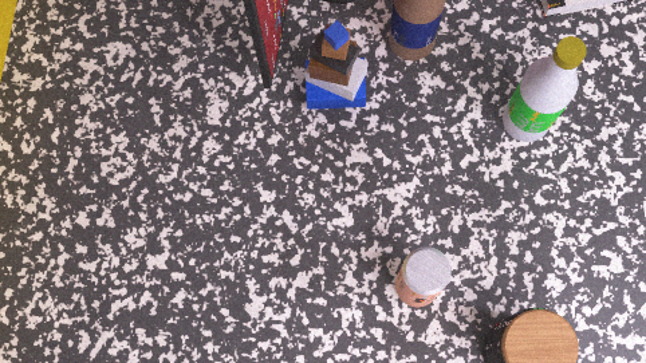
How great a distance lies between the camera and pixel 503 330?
98.3cm

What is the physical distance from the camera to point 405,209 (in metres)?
1.132

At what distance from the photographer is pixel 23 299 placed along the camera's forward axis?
1.115 m

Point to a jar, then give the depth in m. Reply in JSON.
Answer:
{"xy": [531, 350], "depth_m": 0.960}

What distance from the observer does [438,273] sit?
3.208ft

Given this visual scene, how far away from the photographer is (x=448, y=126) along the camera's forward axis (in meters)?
1.157

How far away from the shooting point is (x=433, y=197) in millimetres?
1135

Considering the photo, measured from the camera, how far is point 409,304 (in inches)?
42.93

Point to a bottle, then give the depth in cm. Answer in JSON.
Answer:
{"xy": [544, 91], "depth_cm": 99.9}

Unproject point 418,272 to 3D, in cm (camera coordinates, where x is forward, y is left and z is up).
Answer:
(97.9, -10.3, -9.8)

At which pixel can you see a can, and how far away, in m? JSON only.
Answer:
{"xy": [422, 276], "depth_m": 0.977}

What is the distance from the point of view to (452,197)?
1.135 m

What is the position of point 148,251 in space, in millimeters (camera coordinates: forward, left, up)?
(1126, 218, -87)
